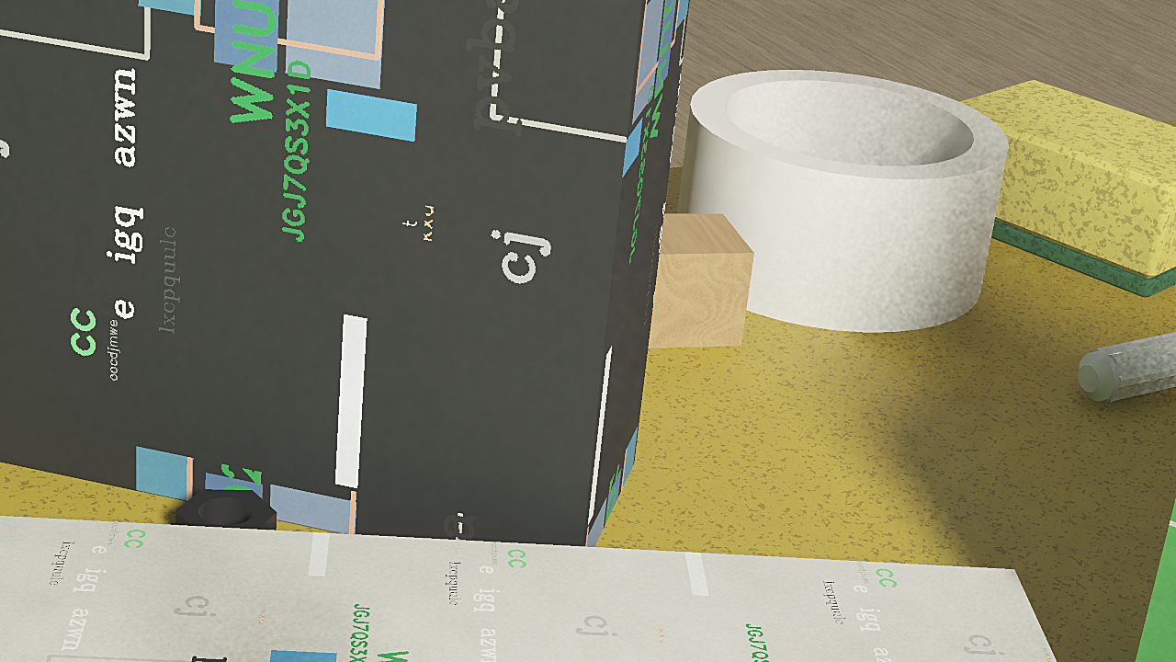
| the roll of tape width estimate (centimeters) | 9 |
| the roll of tape depth from viewpoint (centimeters) | 59 |
| Distance (the block at (x=700, y=283), the roll of tape at (x=848, y=214)) (centimeters) | 5 |
| the block at (x=700, y=283) distance from lens (centimeters) | 58 |
